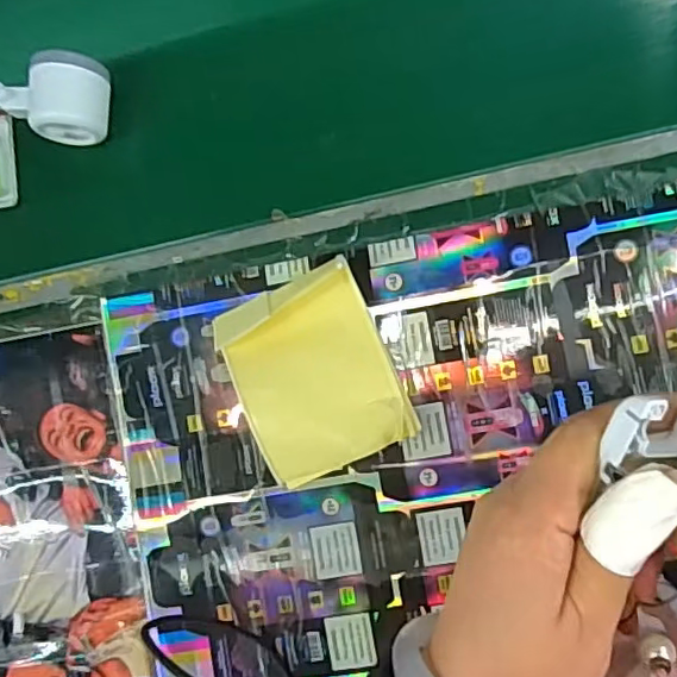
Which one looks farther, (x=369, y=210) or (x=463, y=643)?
(x=369, y=210)

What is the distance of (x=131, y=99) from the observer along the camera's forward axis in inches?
22.73

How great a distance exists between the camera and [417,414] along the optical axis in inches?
19.86

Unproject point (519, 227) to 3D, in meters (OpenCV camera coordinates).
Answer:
(0.132, -0.080, 0.503)

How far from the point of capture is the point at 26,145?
0.581m

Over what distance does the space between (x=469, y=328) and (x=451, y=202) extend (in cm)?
9.6

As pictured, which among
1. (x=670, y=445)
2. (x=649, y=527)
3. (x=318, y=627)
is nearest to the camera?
(x=649, y=527)

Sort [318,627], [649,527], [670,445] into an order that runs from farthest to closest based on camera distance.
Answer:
1. [318,627]
2. [670,445]
3. [649,527]

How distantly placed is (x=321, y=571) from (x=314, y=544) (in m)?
0.021

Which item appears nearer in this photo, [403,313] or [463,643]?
[463,643]

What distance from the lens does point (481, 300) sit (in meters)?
0.504

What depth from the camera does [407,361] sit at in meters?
0.511

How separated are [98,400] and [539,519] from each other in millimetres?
419

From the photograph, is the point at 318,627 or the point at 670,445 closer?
the point at 670,445

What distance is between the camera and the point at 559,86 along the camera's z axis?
73.7 centimetres

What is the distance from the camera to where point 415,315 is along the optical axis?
1.676 ft

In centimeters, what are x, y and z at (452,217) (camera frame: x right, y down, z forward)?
(8.6, -9.0, 51.7)

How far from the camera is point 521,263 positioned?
499mm

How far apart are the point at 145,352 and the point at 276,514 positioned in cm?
16.3

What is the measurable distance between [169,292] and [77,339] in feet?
0.276

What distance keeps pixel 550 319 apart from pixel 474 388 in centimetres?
7.4

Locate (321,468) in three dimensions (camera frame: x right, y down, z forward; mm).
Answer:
(-12, 97, 507)

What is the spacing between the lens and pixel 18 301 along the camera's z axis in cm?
56.7
